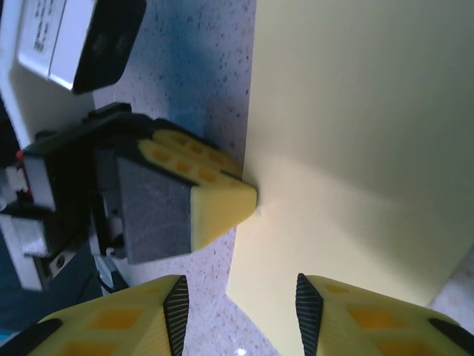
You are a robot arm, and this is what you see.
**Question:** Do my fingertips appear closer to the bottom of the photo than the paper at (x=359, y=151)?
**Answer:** yes

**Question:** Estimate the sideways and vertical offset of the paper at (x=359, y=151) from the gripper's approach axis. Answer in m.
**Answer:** right by 0.042 m, up by 0.036 m

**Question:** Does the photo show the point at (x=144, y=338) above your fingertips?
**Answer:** no

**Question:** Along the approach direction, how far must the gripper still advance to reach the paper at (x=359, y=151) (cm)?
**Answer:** 3.0 cm

